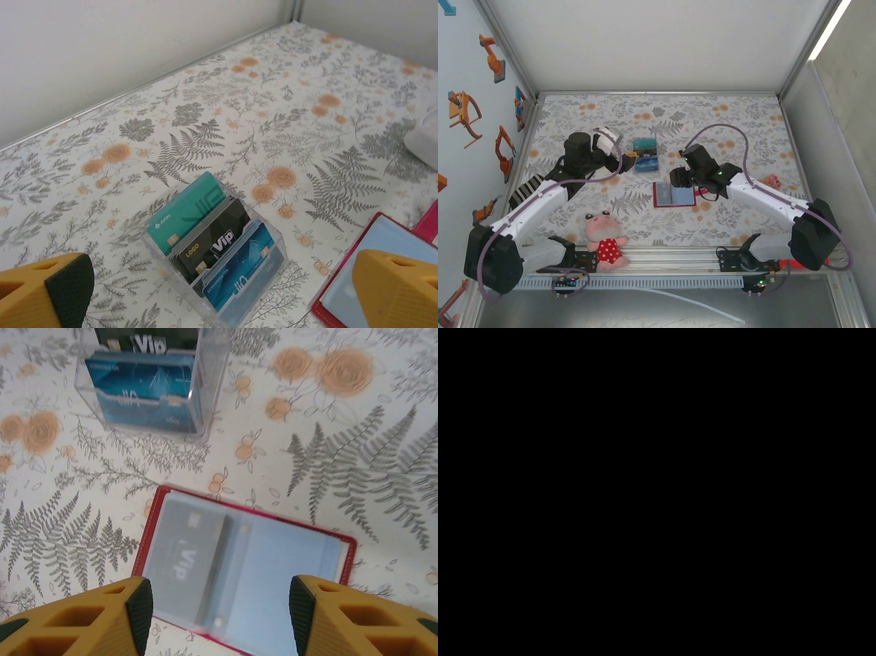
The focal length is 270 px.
does the tool need to go right to center on the card holder at pixel x=247, y=567
Yes or no? yes
How far ahead along the tool axis is the card holder at pixel x=247, y=567 from the TCP in millimetres? 85
